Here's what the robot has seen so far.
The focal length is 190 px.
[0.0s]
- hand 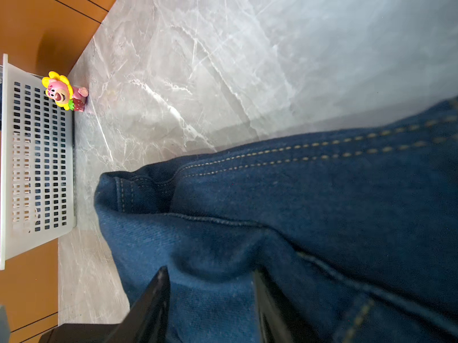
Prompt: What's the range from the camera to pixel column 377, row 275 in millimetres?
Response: ~77 mm

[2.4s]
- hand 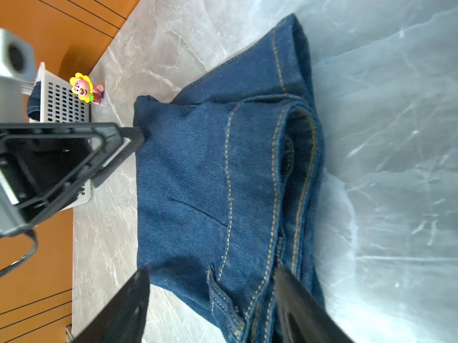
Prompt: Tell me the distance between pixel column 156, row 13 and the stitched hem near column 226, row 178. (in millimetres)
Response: ~307 mm

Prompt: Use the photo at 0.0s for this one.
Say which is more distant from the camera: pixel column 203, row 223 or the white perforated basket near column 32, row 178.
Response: The white perforated basket near column 32, row 178

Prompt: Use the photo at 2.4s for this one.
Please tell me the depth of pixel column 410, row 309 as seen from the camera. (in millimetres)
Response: ~119 mm

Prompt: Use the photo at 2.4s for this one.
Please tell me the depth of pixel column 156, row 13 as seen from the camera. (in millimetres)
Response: ~292 mm

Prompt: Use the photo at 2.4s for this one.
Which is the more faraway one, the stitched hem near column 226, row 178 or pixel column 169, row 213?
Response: Pixel column 169, row 213

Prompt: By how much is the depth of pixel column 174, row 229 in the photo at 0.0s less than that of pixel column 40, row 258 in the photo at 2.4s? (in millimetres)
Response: 425 mm

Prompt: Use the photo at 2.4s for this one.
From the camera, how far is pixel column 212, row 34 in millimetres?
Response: ~216 mm

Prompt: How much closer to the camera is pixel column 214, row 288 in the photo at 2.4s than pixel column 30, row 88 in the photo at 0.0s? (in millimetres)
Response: 166 mm

